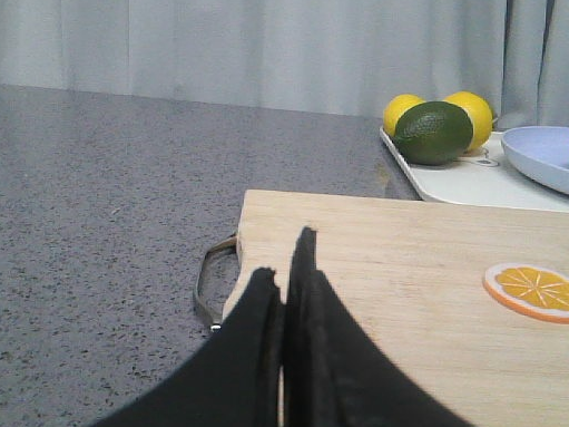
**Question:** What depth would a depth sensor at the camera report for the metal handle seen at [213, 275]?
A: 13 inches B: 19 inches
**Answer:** A

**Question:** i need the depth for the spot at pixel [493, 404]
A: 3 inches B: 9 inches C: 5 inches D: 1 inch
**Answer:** B

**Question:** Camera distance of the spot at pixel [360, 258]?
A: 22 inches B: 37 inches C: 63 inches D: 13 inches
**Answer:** D

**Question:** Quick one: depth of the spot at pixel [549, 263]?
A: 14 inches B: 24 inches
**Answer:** A

